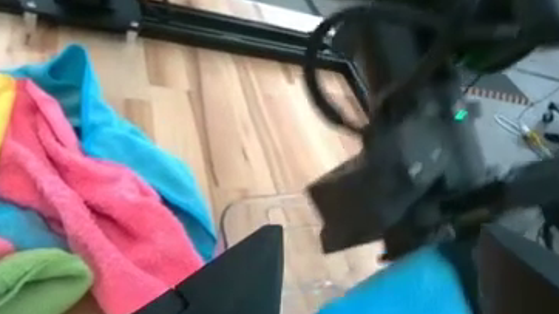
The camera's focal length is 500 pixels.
Is the gripper to the right or left of the blue microfiber towel seen at (116,141) in the image?
A. left
B. right
Answer:
B
Would the fingertips go beyond being level with the blue microfiber towel seen at (116,141) if the gripper moved 210 mm the way it points?
A. No
B. Yes
Answer:
A
